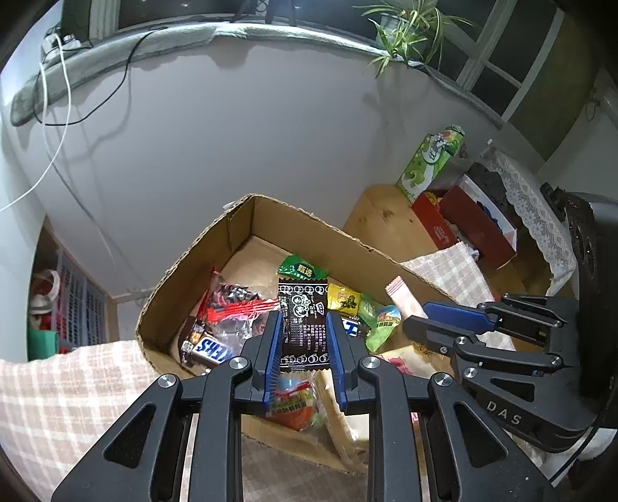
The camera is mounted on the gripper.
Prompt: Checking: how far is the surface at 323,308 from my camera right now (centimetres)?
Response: 11.8

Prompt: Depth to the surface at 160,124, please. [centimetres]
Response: 33.0

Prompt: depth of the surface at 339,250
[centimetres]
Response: 21.8

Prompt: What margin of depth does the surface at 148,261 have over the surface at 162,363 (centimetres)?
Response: 50.4

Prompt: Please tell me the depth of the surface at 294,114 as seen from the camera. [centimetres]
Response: 43.6

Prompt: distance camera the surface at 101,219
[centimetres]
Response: 42.2

